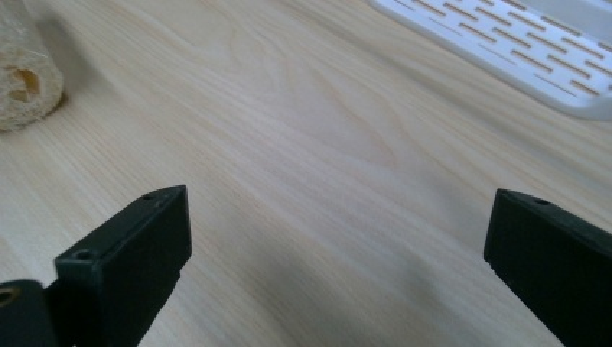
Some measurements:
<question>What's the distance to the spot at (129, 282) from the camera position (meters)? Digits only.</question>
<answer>0.061</answer>
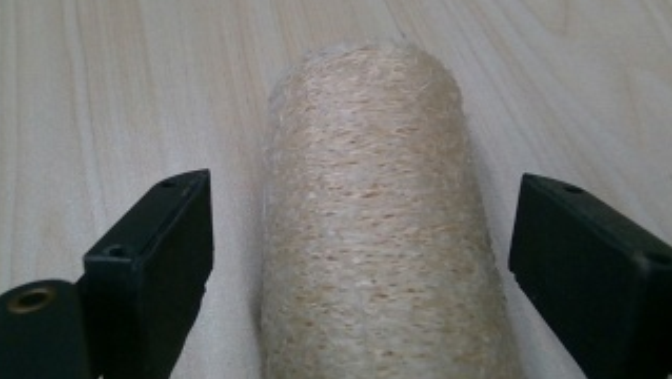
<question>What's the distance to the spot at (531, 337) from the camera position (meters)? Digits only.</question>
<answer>0.115</answer>
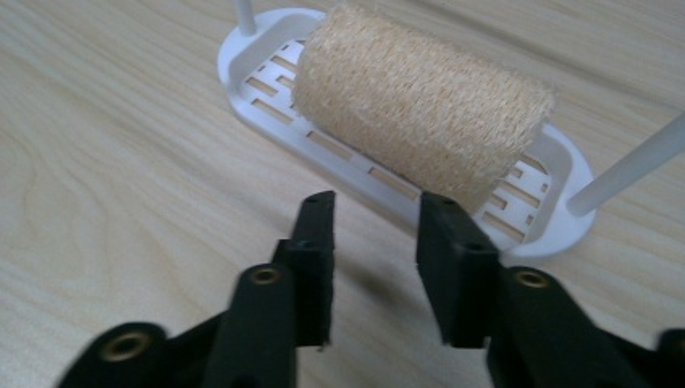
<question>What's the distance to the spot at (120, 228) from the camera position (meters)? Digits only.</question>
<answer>0.133</answer>
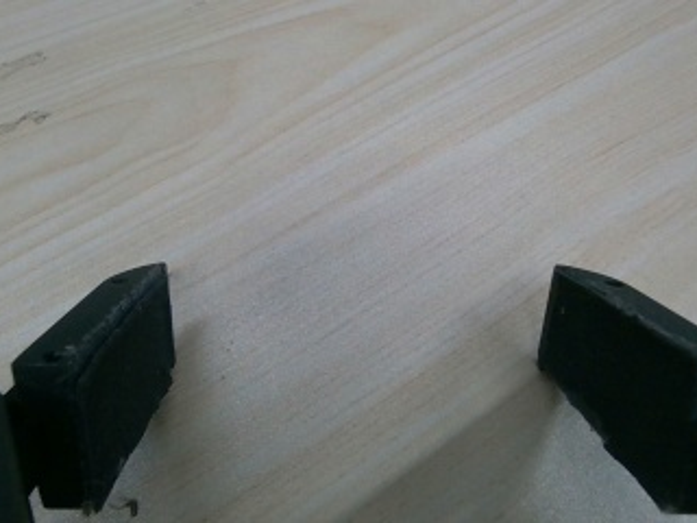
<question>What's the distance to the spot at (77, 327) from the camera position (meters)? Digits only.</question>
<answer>0.067</answer>
